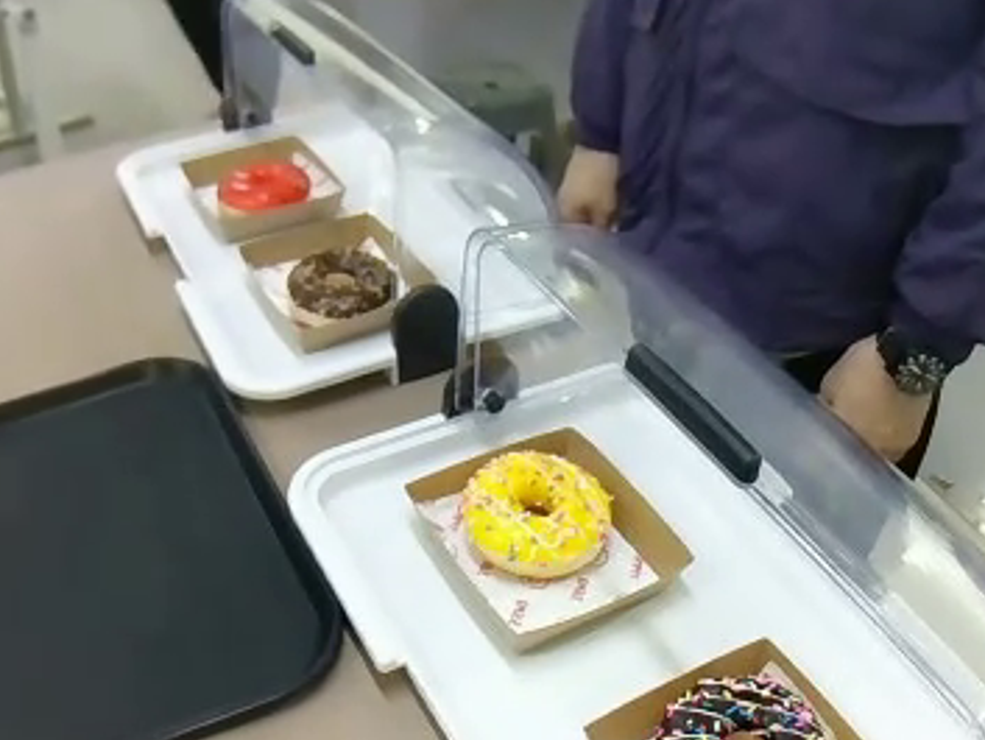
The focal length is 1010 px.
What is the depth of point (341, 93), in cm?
74.3
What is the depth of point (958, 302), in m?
0.616
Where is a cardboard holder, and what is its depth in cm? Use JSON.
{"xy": [640, 523], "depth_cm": 63.3}
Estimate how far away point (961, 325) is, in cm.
62.3
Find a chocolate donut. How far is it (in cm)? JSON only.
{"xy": [336, 286], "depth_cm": 81.2}
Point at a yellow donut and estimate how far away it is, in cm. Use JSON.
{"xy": [534, 509], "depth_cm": 63.9}
